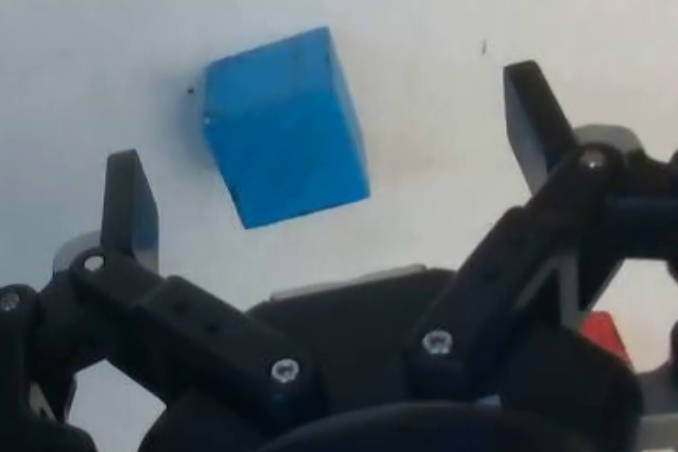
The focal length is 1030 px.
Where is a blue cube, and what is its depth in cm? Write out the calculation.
Position in the image: (282, 129)
Edges: (257, 48), (307, 213)
Span in the image = sqrt((307 - 257)^2 + (213 - 48)^2) = 172 px
Real span: about 6.6 cm
Depth = focal length * real span / span in the image = 1030 * 6.6 / 172 = 39.5 cm
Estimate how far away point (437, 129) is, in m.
0.415
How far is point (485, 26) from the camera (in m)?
0.388
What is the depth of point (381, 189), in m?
0.433
